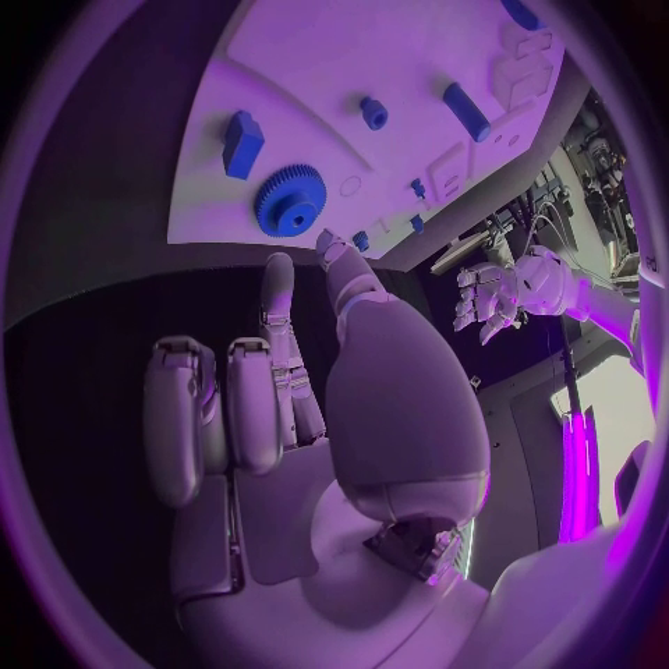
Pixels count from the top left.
**Looking at this photo, what's the depth of the point at (179, 195)?
[A] 8.6 cm
[B] 4.2 cm
[C] 17.4 cm
[D] 2.1 cm**
[A]

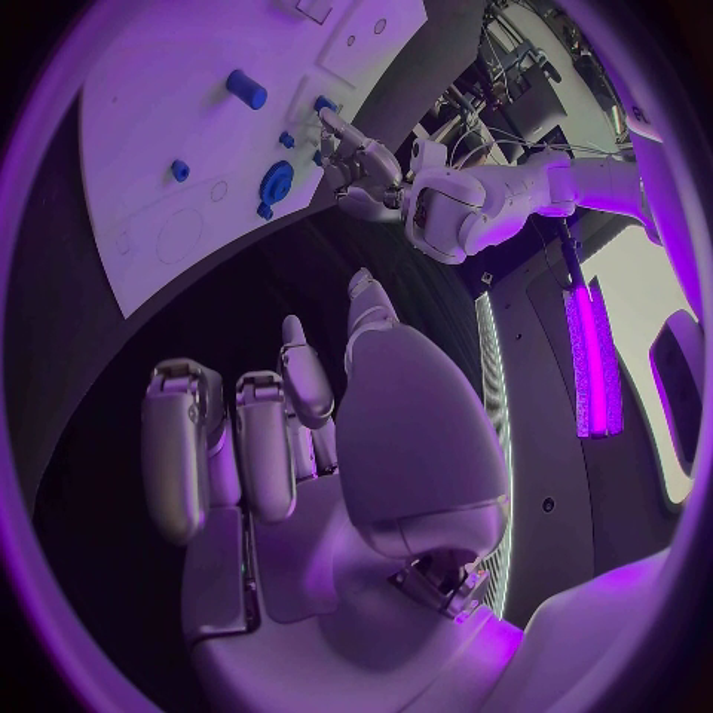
**Looking at this photo, what's the depth of the point at (492, 268)?
[A] 215.5 cm
[B] 356.4 cm**
[A]

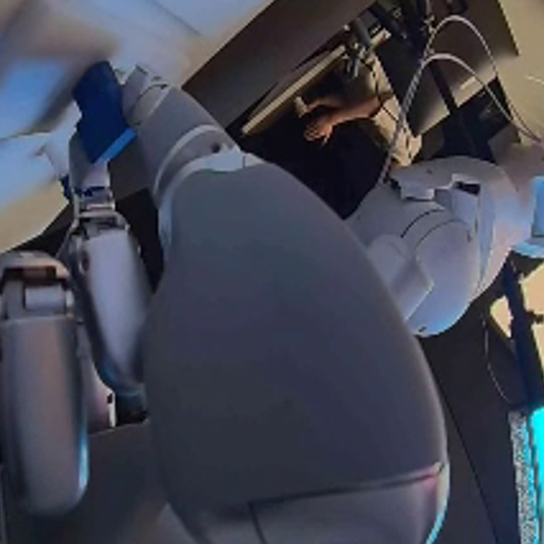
**Looking at this photo, what's the depth of the point at (3, 34)?
[A] 1.4 cm
[B] 3.0 cm
[C] 6.4 cm
[D] 0.7 cm**
[C]

